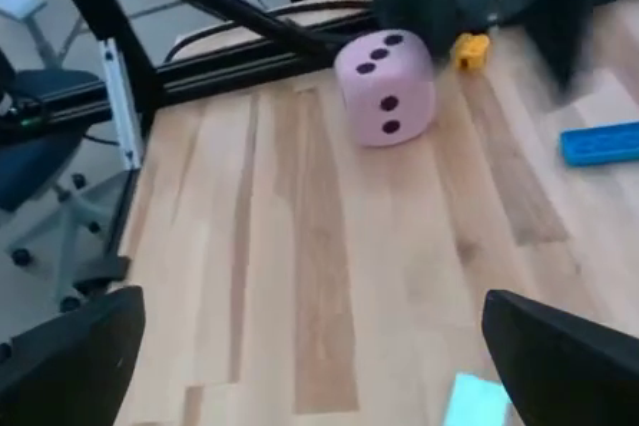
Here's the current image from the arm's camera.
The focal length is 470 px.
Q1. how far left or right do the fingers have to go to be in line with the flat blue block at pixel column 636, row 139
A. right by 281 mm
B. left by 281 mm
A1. A

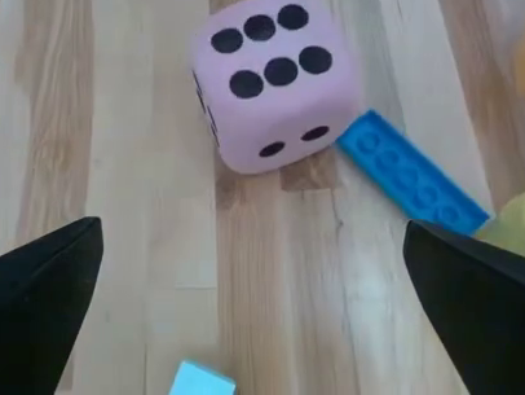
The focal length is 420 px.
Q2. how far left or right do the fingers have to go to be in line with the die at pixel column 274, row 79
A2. right by 18 mm

